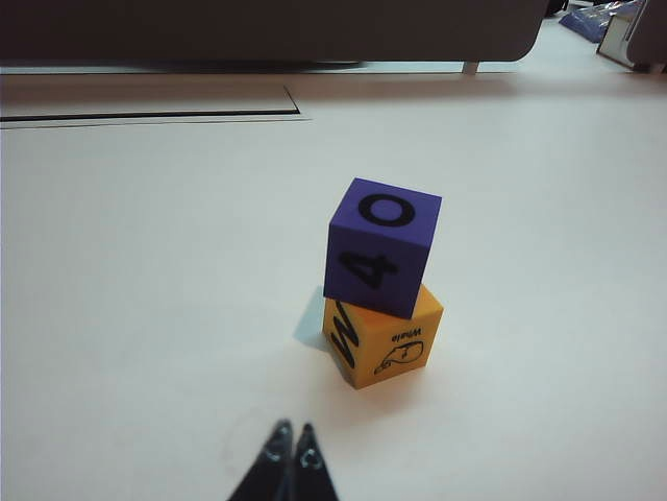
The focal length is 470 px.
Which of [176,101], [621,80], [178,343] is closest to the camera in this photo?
[178,343]

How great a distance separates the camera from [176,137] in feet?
1.662

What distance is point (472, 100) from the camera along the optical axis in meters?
0.686

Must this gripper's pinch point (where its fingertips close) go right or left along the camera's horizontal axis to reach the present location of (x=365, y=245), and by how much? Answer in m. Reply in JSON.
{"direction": "right", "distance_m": 0.021}

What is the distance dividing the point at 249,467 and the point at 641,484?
0.206 metres

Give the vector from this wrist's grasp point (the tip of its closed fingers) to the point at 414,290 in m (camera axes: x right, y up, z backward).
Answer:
(0.047, 0.018, -0.150)

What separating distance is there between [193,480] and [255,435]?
36 millimetres

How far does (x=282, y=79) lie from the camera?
675mm

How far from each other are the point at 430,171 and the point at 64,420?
39.1 centimetres

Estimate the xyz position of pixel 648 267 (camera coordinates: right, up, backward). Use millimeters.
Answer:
(262, -14, -407)

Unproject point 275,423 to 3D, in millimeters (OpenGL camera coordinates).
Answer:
(-36, -93, -258)

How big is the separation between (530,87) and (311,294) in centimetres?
60.9

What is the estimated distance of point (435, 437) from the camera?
26.0 cm

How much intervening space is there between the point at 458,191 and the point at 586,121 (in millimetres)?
318

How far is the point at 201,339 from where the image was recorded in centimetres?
29.7

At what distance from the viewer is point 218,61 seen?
2.246 ft

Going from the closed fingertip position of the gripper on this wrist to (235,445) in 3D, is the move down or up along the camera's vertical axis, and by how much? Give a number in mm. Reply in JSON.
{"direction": "down", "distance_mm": 62}

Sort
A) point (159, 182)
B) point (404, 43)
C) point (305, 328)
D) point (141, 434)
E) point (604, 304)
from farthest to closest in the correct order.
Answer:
point (404, 43), point (159, 182), point (604, 304), point (305, 328), point (141, 434)

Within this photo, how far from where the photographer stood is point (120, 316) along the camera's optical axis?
0.305 m

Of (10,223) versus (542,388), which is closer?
(542,388)

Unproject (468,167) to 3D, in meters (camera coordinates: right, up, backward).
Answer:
(0.139, 0.093, -0.521)

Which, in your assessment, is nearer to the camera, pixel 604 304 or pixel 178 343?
pixel 178 343

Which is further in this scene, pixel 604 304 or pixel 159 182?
pixel 159 182

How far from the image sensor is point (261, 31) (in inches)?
24.88

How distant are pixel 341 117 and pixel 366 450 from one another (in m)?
0.439

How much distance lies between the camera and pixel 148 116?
1.775 feet

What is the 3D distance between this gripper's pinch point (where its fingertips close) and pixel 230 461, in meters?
0.165
